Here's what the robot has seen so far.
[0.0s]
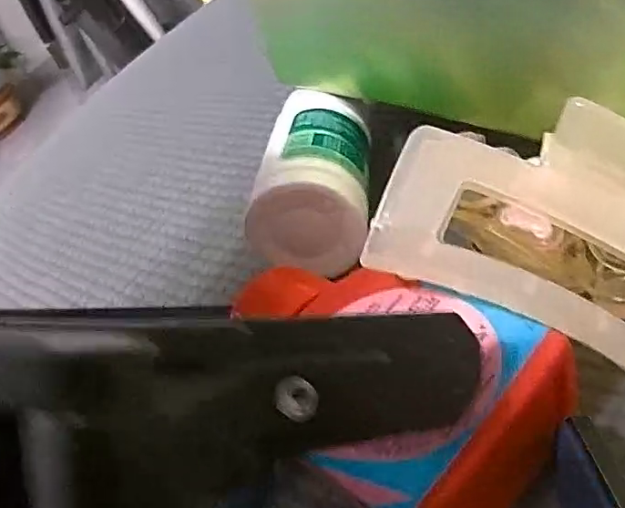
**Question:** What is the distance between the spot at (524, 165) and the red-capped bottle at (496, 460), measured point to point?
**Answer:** Taking depth into account, the spot at (524, 165) and the red-capped bottle at (496, 460) are 5.7 cm apart.

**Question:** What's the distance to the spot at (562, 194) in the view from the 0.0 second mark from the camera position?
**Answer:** Seen from the camera, the spot at (562, 194) in the view from the 0.0 second mark lies at a depth of 10.1 cm.

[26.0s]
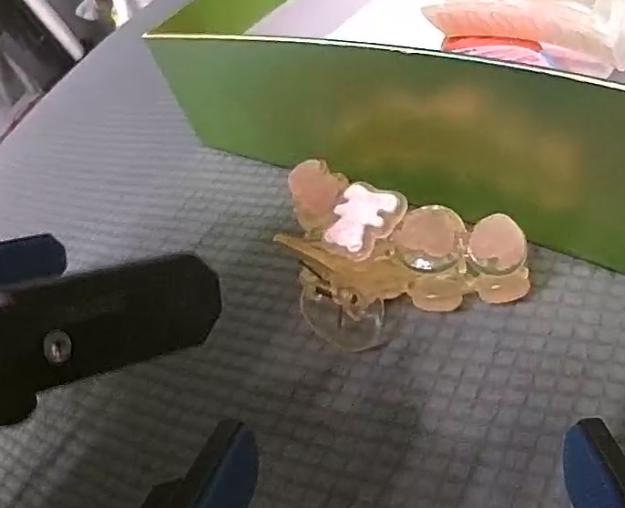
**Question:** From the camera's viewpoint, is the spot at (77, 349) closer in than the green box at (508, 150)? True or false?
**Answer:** true

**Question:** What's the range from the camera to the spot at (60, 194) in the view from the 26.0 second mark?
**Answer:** The distance from the camera to the spot at (60, 194) in the view from the 26.0 second mark is 31.5 cm.

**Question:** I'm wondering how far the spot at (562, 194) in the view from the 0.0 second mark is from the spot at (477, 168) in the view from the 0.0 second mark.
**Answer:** The distance from the spot at (477, 168) in the view from the 0.0 second mark to the spot at (562, 194) in the view from the 0.0 second mark is 1.7 cm.

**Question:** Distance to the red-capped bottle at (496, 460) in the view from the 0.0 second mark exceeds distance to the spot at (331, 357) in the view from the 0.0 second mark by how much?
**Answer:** Measured from the camera, the red-capped bottle at (496, 460) in the view from the 0.0 second mark sits behind the spot at (331, 357) in the view from the 0.0 second mark by 2.5 cm.

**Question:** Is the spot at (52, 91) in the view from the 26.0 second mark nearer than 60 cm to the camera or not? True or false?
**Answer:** true

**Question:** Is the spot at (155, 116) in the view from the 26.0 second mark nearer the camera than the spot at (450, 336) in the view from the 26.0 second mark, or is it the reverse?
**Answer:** Looking at the spot at (155, 116) in the view from the 26.0 second mark and the spot at (450, 336) in the view from the 26.0 second mark, what sits nearer the lens is the spot at (450, 336) in the view from the 26.0 second mark.

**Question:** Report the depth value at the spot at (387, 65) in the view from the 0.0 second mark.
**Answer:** The z-distance from the camera to the spot at (387, 65) in the view from the 0.0 second mark is 17.7 cm.

